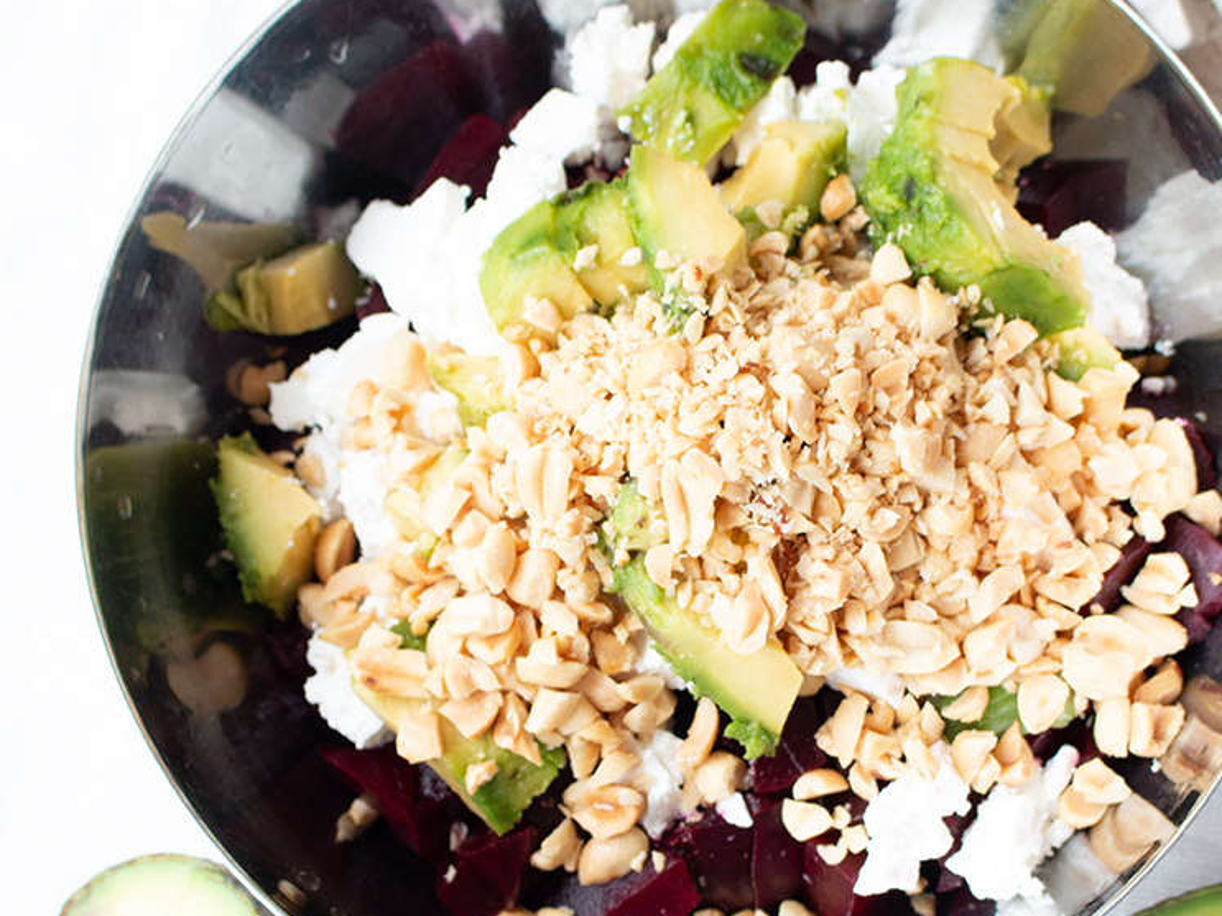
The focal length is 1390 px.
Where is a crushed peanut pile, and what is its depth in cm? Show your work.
Pixel: (777, 538)
Edges: (329, 553), (1219, 517)
Size in pixels = sqrt((1219 - 329)^2 + (553 - 517)^2) = 891 px
Actual size: about 16.6 cm
Distance = focal length * actual size / size in pixels = 1390 * 16.6 / 891 = 25.9 cm
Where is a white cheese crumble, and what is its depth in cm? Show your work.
Pixel: (911, 826)
Edges: (865, 895), (951, 755)
Size in pixels = sqrt((951 - 865)^2 + (895 - 755)^2) = 164 px
Actual size: about 3.1 cm
Distance = focal length * actual size / size in pixels = 1390 * 3.1 / 164 = 26.3 cm
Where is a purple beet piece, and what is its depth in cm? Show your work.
Pixel: (634, 902)
Edges: (553, 902), (696, 897)
Size in pixels = sqrt((696 - 553)^2 + (902 - 897)^2) = 143 px
Actual size: about 2.8 cm
Distance = focal length * actual size / size in pixels = 1390 * 2.8 / 143 = 27.2 cm
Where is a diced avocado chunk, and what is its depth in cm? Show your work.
Pixel: (972, 191)
Edges: (915, 68), (1041, 333)
Size in pixels = sqrt((1041 - 915)^2 + (333 - 68)^2) = 293 px
Actual size: about 5.6 cm
Distance = focal length * actual size / size in pixels = 1390 * 5.6 / 293 = 26.6 cm
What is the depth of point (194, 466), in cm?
27.9
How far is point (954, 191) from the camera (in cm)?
26.1
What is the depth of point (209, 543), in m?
0.279
